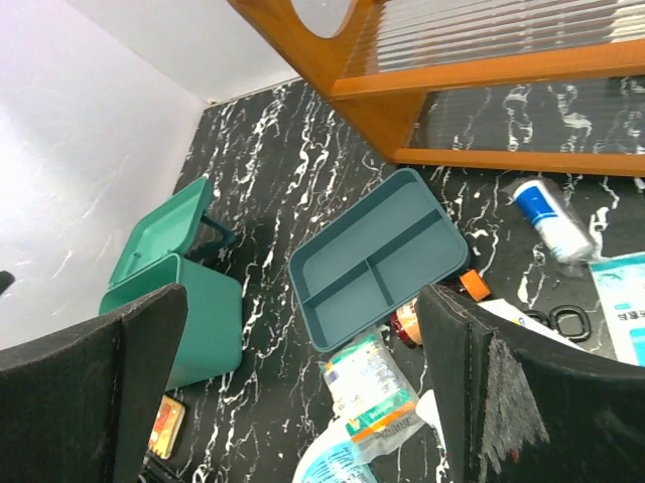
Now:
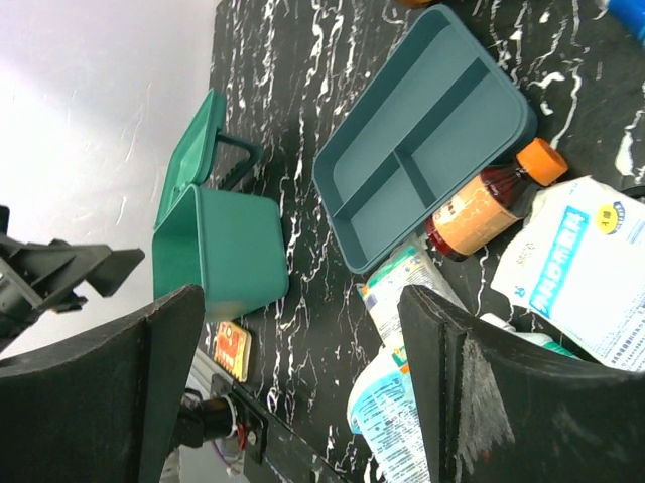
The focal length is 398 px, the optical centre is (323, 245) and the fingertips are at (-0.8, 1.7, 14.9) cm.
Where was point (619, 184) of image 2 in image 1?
[520, 307]
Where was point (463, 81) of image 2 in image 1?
[424, 220]
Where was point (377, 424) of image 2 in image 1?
out of view
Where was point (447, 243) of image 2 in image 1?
[407, 332]
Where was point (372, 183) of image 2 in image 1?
[342, 281]
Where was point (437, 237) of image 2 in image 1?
[399, 327]
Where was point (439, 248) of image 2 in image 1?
[400, 335]
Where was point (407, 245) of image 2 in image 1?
[368, 333]
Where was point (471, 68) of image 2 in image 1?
[430, 214]
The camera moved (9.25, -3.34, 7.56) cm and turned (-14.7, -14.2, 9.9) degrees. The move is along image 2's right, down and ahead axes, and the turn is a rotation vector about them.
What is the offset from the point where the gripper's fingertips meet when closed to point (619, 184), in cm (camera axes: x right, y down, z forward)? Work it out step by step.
Same point in image 1: (520, 307)
Lens distortion: small
With the camera's turn undone = (520, 307) rotated by (14.7, 14.2, -9.9) degrees = (665, 155)
Shift in x = 665 − 619 = 46 px
Pixels from centre = 665 − 323 = 342 px
Depth = (focal length × move right − pixels from centre × move ahead) ÷ shift = (398 × 9.25 − 342 × 7.56) ÷ 46 = (3681.5 − 2585.52) ÷ 46 = 1095.98 ÷ 46 = 23.8 cm
Right of the camera ≈ 18.0 cm
Down from the camera ≈ -3.7 cm
From the fingertips = (right, down, depth) − fingertips = (18.0, -3.7, 23.8) − (-0.8, 1.7, 14.9) = (18.8, -5.4, 8.9) cm
If I closed now, would that point be between the fingertips? no
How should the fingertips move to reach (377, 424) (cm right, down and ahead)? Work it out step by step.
Same point in image 1: out of view, so can't triangulate
Depth by eye ≈ 34.3 cm
Right of the camera ≈ 4.7 cm
Down from the camera ≈ 15.6 cm
From the fingertips = (right, down, depth) − fingertips = (4.7, 15.6, 34.3) − (-0.8, 1.7, 14.9) = (5.5, 13.9, 19.4) cm
If I closed now, would that point be between the fingertips? no
